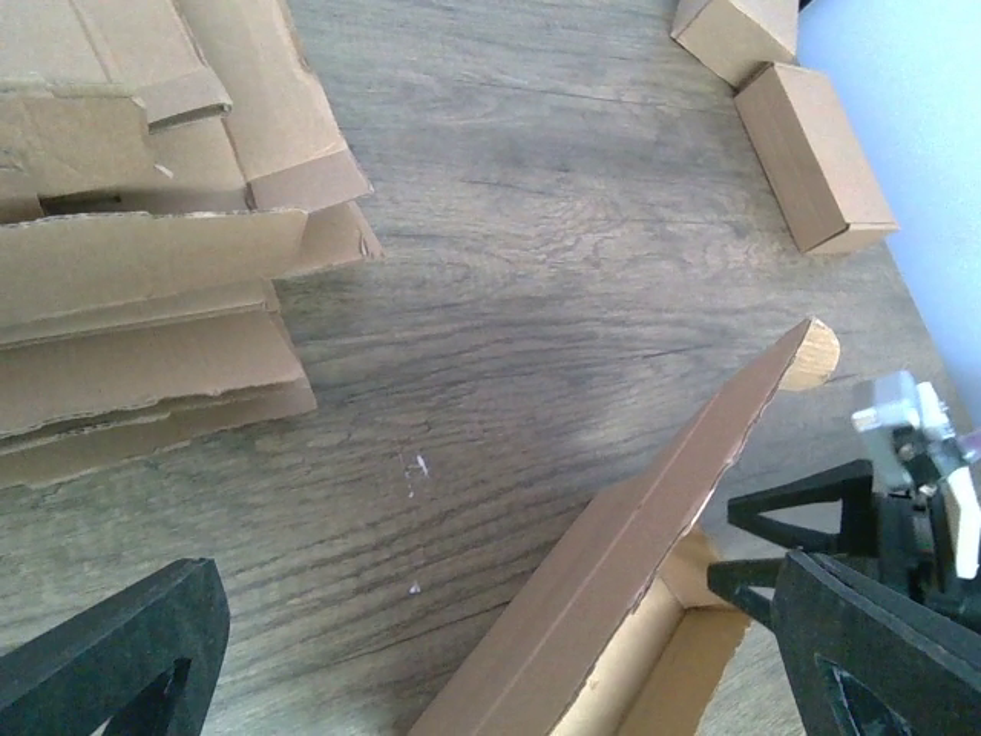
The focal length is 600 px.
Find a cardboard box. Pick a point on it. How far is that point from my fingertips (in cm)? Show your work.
Where the fingertips would meet: at (500, 592), depth ~ 9.5 cm
Cardboard box: at (808, 149), depth ~ 55.5 cm
Forward = object depth - fingertip depth = 55.5 - 9.5 = 46.0 cm
Right of the fingertips ~ 29.0 cm
Down from the fingertips ~ -24.3 cm
Distance = sqrt(forward**2 + right**2 + down**2) = sqrt(46.0**2 + 29.0**2 + (-24.3)**2) = 59.6 cm
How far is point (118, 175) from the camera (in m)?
0.258
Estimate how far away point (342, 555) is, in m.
0.291
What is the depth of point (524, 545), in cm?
33.9
